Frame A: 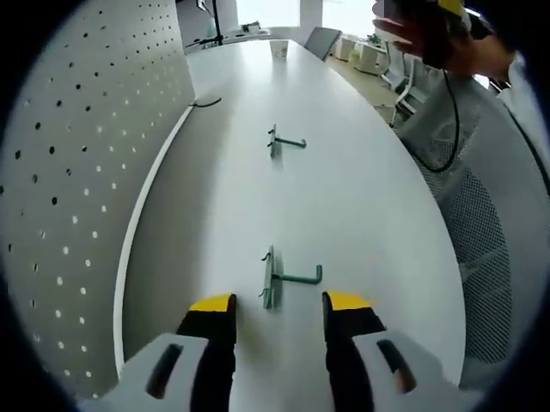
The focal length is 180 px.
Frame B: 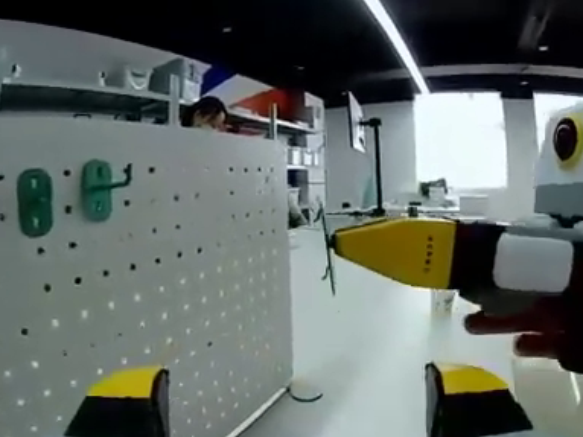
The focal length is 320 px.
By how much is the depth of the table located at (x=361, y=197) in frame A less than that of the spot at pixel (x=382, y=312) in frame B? 22.6 in.
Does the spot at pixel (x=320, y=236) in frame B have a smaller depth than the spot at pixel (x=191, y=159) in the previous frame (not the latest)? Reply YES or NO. NO.
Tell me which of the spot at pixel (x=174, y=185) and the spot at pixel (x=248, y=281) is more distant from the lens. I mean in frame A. The spot at pixel (x=174, y=185).
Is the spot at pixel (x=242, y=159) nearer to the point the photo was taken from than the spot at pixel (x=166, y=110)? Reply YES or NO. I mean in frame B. YES.
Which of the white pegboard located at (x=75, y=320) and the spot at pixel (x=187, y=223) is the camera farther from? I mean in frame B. The spot at pixel (x=187, y=223).
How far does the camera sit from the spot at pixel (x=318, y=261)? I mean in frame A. Approximately 5.3 in.
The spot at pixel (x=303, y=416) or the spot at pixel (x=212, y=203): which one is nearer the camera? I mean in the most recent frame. The spot at pixel (x=212, y=203).
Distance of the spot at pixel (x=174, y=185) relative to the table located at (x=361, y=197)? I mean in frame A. Approximately 7.8 in.
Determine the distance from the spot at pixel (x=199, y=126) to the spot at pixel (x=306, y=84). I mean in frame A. Approximately 9.9 in.
